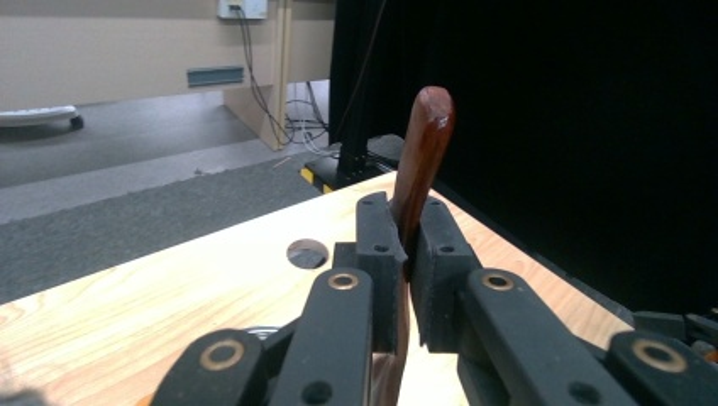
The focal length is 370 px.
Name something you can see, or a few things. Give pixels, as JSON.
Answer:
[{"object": "wooden spoon", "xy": [420, 159]}]

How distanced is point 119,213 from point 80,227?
0.375 feet

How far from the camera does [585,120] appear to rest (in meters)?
1.069

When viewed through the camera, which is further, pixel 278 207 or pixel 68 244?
pixel 278 207

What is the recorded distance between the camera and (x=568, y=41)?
1.043m

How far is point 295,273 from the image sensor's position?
15.87 inches

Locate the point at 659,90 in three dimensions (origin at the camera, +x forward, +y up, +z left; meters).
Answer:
(0.922, 0.284, -0.758)

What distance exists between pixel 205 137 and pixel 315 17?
0.740 meters

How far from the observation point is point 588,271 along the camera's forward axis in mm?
1187

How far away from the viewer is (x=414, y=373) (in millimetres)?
332

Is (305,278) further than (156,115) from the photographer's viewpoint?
No

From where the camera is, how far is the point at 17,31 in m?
0.968

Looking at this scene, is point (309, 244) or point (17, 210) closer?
point (309, 244)

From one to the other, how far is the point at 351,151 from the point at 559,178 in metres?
0.782

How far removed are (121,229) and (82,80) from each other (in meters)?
0.473

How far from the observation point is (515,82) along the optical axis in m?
1.190

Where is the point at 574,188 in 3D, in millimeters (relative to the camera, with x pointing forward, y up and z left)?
(1145, 44, -674)

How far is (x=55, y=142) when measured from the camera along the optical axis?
147.6 centimetres
